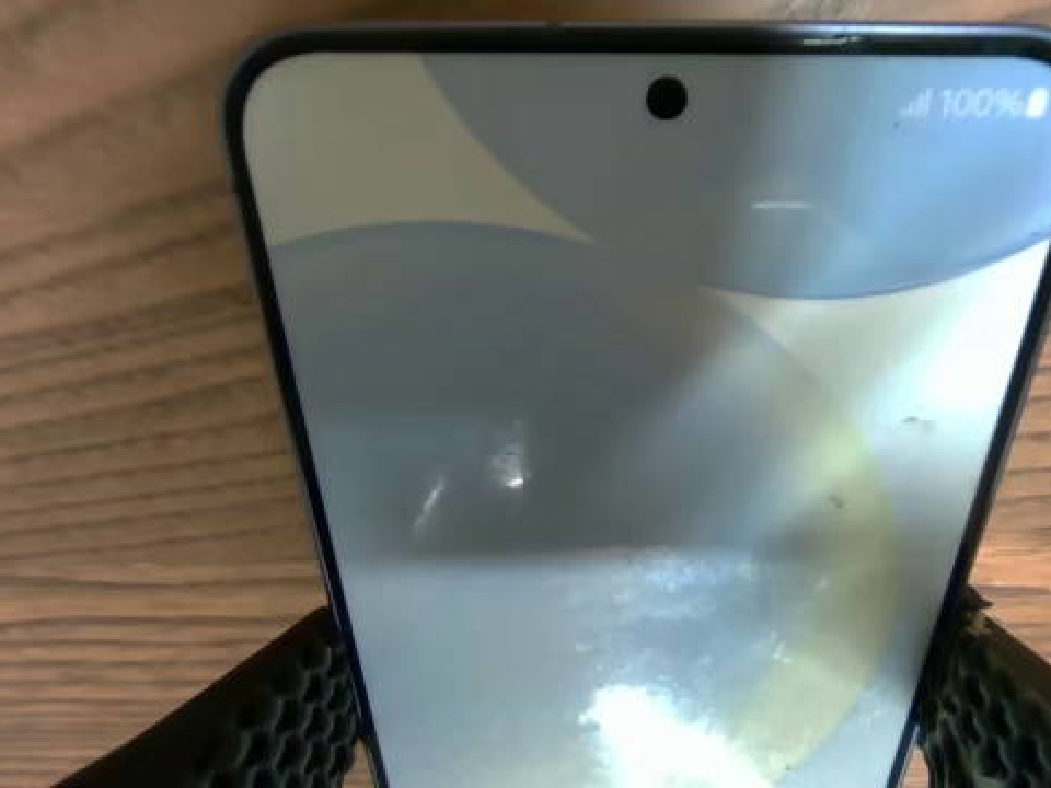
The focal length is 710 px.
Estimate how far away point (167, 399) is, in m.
0.12
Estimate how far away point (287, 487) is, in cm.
13.2
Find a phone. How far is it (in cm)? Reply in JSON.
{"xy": [657, 255], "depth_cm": 6.6}
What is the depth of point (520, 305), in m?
0.07
